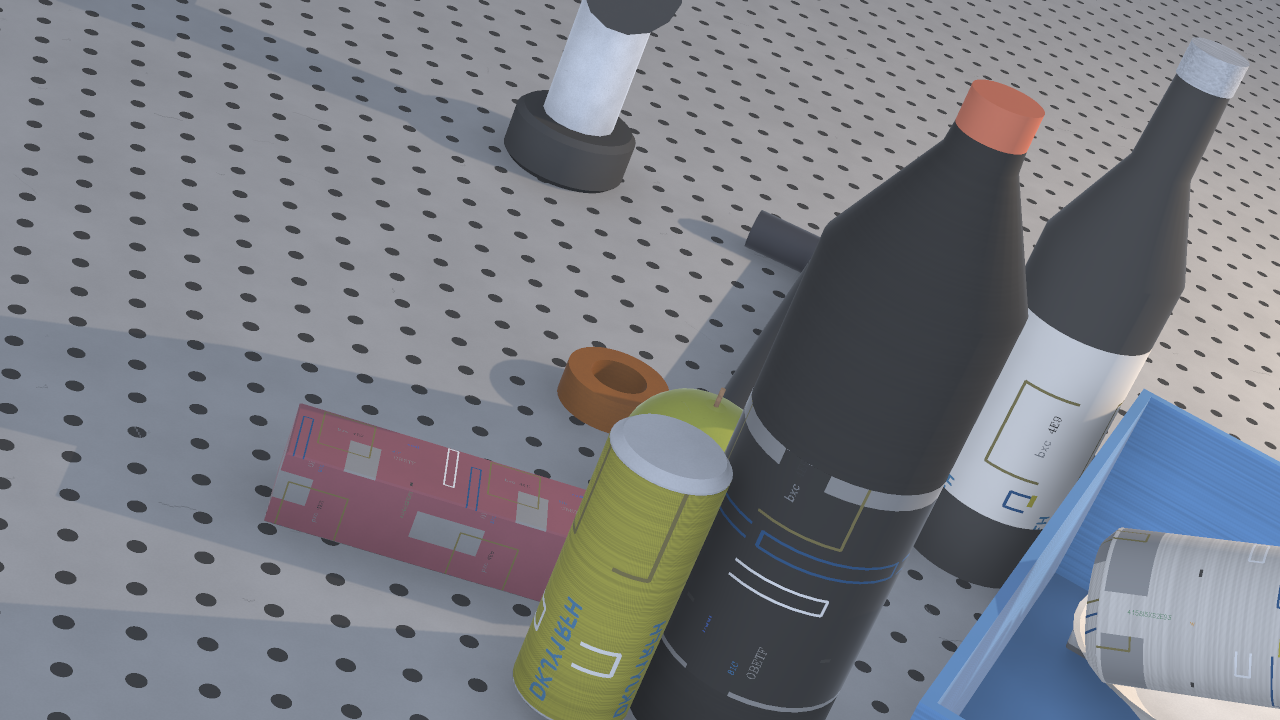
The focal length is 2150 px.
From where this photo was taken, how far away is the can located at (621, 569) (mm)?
868
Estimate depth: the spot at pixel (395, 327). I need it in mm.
1154
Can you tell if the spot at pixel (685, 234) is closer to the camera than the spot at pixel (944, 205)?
no
